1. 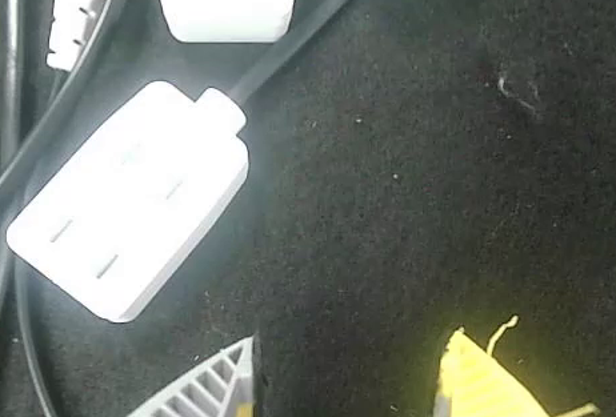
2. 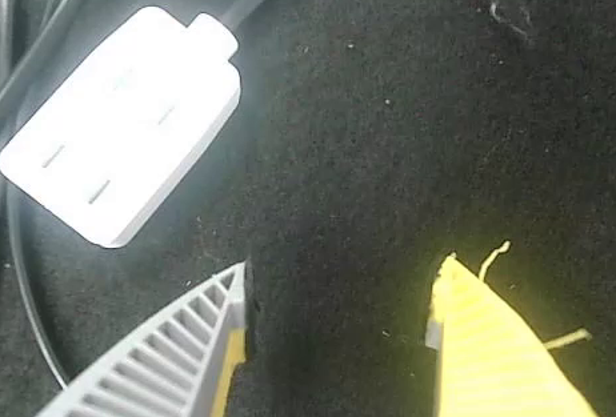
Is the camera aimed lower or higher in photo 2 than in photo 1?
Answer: lower
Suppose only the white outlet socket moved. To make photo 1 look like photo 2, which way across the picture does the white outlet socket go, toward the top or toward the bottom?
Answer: toward the top
